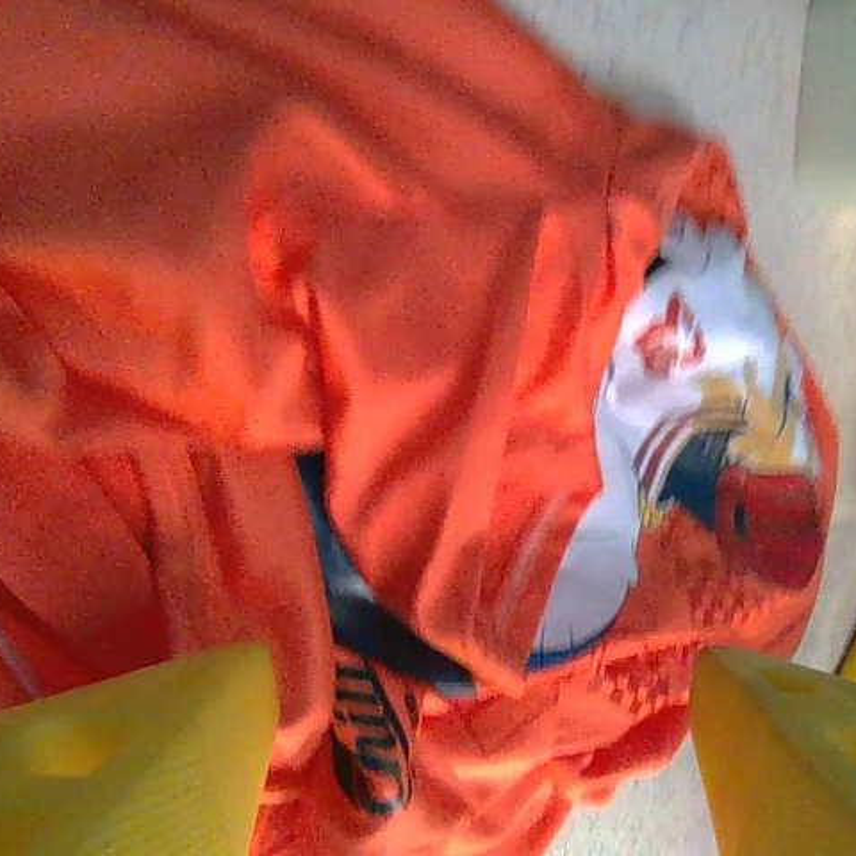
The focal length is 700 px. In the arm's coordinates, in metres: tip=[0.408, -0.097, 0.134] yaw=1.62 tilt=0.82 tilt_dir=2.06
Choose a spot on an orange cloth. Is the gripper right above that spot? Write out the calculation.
Orange cloth: at (220, 239)
Spot straight below the gripper: (178, 516)
Error right in the image ≈ 0.007 m
Error up in the image ≈ 0.067 m
Image right, in the arm's axes = (cos(yaw), sin(yaw)) = (cos(1.62), sin(1.62)) = (-0.049, 0.999)
Image up, in the arm's axes = (-sin(yaw), cos(yaw)) = (-0.999, -0.049)
Move = error right × image right + error up × image up = 0.007 × (-0.049, 0.999) + 0.067 × (-0.999, -0.049) = (-0.067, 0.004) m
Goal = tip + move = (0.408, -0.097) + (-0.067, 0.004) = (0.341, -0.093) m
Distance to move = √((-0.067)² + 0.004²) = 0.067 m
Lined up (within 0.02 m)? 0.067 ≥ 0.02, so no
